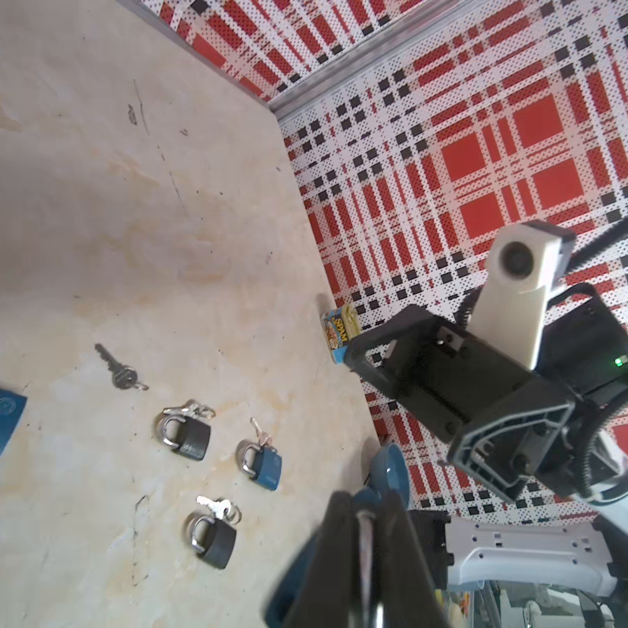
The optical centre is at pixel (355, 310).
**Question:** Taking the camera as the origin, where is the black lock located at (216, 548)? Express it as x, y, z in centimetres along x right, y up, z forward.
**Answer:** (-13.5, -20.2, 32.2)

**Question:** What is the camera-relative position of the key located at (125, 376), in centimetres, with the axes x right, y up, z forward?
**Answer:** (-20.4, -5.2, 30.1)

